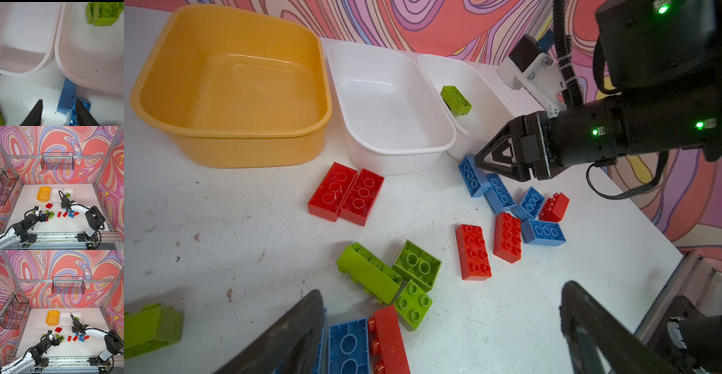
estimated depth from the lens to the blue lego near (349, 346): 177 millimetres.
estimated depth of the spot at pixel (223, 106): 283 millimetres.
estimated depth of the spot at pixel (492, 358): 227 millimetres.
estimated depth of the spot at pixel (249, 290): 190 millimetres.
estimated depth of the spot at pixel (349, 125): 253 millimetres.
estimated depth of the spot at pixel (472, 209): 336 millimetres.
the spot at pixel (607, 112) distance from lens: 189 millimetres.
